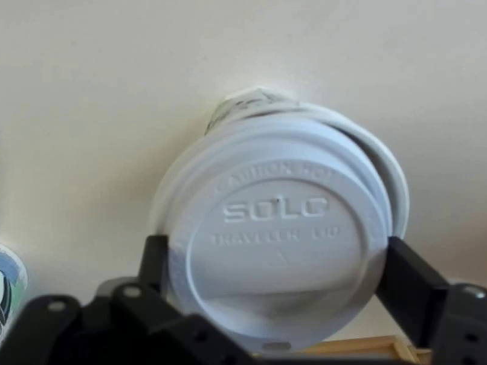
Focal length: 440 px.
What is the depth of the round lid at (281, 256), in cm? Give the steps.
True size ≈ 8.4 cm
Opposite edges: (248, 119), (303, 347)
Size in the image = sqrt((303 - 248)^2 + (347 - 119)^2) = 235 px
Distance from the camera = focal length * true size / size in the image = 440 * 8.4 / 235 = 15.7 cm
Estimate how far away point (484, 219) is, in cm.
30.7
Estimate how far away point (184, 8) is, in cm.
25.4
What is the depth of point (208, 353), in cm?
8.8
